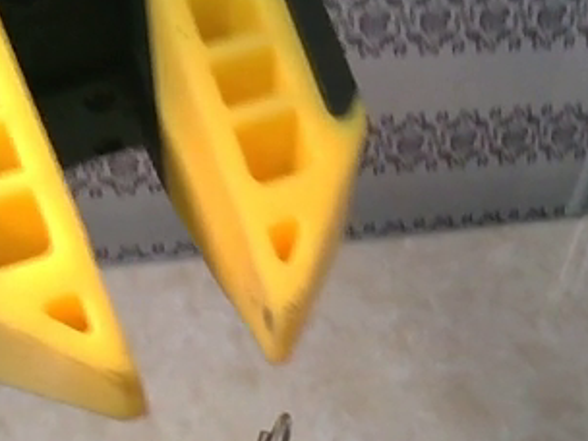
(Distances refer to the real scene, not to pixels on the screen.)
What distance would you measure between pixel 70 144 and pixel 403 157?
689 millimetres

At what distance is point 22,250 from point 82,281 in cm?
1.5

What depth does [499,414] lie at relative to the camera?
61.5 centimetres

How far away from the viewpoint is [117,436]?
56.4 cm

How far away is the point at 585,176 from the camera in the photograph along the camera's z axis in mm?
913

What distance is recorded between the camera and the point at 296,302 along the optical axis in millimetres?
110

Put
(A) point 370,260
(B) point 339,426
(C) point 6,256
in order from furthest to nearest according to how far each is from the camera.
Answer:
(A) point 370,260 > (B) point 339,426 > (C) point 6,256

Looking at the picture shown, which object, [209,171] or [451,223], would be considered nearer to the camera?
[209,171]

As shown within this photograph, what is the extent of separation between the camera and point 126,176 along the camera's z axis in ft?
2.481

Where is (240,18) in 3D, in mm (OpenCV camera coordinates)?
(-9, -33, 128)

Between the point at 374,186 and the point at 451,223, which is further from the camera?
the point at 451,223

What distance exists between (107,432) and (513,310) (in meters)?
0.390

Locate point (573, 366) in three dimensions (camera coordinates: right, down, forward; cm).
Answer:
(24.1, 12.7, 66.8)

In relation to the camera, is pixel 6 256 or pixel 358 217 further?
pixel 358 217

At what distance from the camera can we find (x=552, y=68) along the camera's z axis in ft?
2.688

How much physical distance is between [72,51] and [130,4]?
17 mm

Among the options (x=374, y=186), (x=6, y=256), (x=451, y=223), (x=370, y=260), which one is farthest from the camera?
(x=451, y=223)

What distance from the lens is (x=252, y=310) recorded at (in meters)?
0.119

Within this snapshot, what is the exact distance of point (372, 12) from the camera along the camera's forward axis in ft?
2.393

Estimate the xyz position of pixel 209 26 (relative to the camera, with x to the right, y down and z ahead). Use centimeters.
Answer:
(-1.4, -3.2, 12.8)

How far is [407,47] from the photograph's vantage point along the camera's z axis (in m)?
0.761
